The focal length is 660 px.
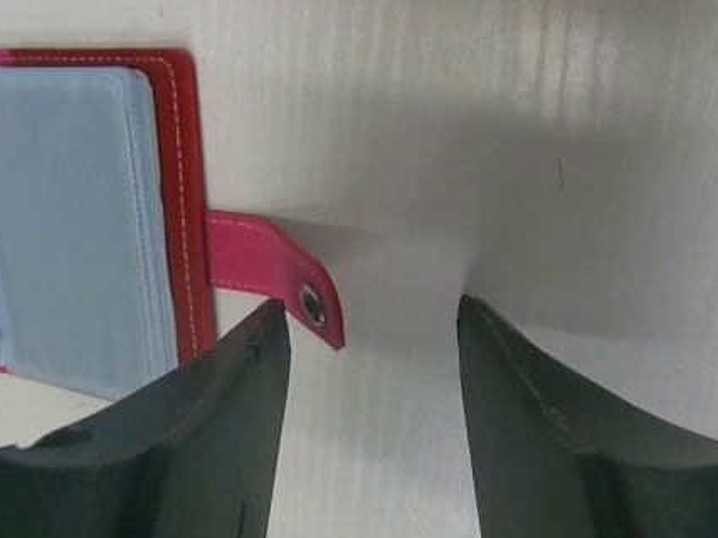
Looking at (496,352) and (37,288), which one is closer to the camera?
(496,352)

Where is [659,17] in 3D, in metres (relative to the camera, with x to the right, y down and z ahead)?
(0.056, -0.046, 0.116)

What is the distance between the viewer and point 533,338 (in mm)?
147

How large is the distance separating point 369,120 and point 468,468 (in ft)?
0.290

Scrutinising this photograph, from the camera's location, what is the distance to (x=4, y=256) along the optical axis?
195mm

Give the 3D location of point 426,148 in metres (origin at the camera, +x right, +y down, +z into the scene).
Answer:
(0.015, -0.026, 0.142)

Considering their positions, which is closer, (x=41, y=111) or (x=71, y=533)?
(x=71, y=533)

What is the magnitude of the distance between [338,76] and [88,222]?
0.082m

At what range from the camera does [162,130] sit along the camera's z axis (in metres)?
0.163

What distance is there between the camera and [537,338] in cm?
14.6

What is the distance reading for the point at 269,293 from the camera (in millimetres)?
169

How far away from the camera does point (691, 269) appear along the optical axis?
12.8 centimetres

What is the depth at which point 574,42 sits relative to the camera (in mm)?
124

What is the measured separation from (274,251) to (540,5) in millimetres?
83

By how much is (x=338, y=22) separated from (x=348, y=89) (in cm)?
1.5

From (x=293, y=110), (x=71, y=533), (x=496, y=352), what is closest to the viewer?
(x=71, y=533)

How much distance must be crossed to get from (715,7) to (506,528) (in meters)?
0.096

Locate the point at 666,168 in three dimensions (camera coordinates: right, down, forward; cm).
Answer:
(6.0, -1.9, 12.4)

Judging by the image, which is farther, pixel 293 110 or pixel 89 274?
pixel 89 274

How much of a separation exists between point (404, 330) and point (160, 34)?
9.4cm

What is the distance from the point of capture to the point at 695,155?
12.2cm

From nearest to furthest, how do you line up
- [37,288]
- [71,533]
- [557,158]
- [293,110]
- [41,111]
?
[71,533] → [557,158] → [293,110] → [41,111] → [37,288]

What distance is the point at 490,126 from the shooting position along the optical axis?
0.444ft
